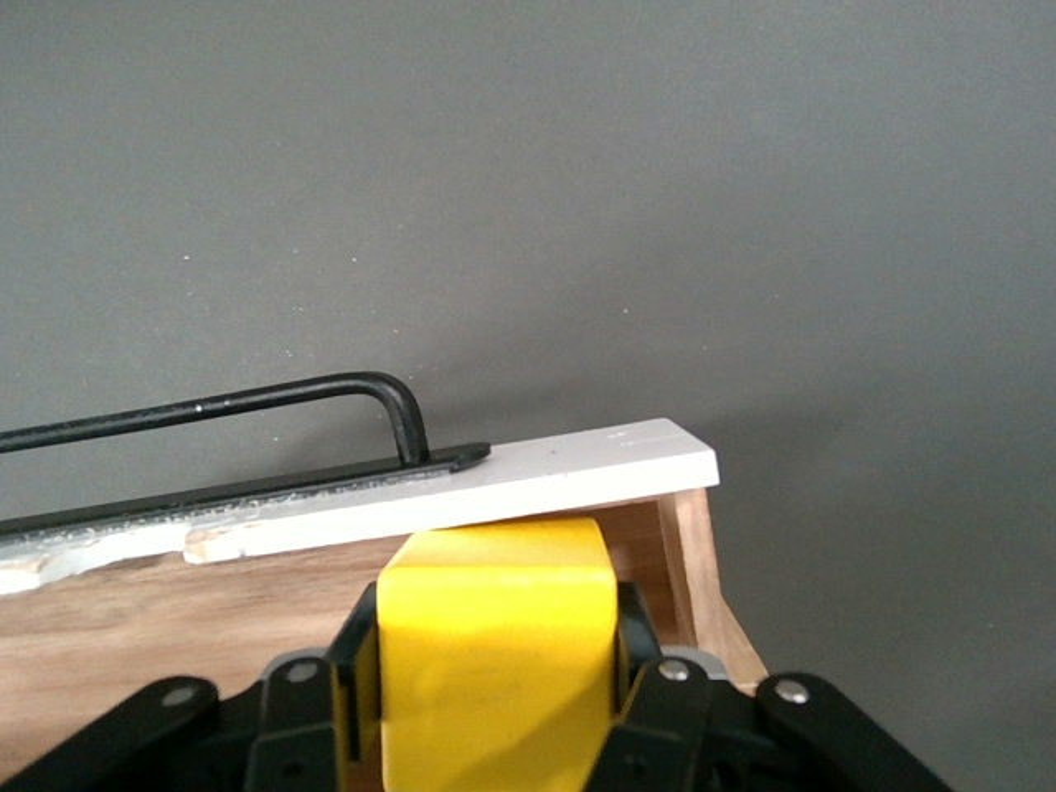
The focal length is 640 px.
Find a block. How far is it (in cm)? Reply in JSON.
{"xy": [497, 614], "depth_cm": 13.3}
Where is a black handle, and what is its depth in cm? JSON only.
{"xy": [386, 388], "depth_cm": 19.1}
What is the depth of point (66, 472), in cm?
35.3
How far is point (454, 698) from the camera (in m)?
0.13
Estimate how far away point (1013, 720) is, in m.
0.35
